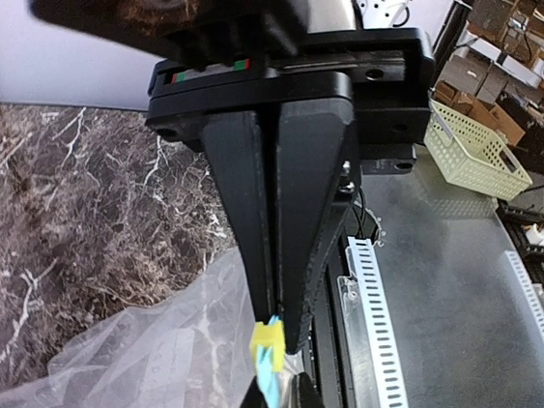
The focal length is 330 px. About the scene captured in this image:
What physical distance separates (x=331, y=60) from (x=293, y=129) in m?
0.029

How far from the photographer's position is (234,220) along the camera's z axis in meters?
0.100

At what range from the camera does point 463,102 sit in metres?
2.803

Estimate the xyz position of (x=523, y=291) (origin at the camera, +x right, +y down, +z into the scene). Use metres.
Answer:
(0.478, 0.163, 0.489)

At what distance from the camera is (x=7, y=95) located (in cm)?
60.6

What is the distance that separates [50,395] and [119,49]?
60.7 cm

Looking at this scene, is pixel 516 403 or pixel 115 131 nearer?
pixel 516 403

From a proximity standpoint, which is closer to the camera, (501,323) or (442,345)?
(442,345)

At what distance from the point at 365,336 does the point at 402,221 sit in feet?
0.782

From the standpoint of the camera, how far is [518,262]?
54.1cm

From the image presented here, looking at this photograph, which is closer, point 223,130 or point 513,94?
point 223,130

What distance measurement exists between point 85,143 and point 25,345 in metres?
0.358

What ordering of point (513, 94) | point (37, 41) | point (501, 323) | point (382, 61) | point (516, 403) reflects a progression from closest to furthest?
point (382, 61), point (516, 403), point (501, 323), point (37, 41), point (513, 94)

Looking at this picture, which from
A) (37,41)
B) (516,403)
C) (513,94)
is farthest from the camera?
(513,94)

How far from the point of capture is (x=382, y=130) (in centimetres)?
11.7

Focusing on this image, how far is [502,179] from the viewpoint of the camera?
2.073ft

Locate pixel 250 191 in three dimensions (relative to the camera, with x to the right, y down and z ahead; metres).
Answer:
(-0.006, -0.004, 0.097)

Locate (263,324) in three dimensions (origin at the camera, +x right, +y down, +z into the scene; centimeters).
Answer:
(-0.3, 3.7, 9.7)

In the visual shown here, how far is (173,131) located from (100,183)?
0.408m

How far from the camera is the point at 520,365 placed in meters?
0.376

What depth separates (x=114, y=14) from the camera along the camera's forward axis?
4.2 cm

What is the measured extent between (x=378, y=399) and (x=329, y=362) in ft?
0.247

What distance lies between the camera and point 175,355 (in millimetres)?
317
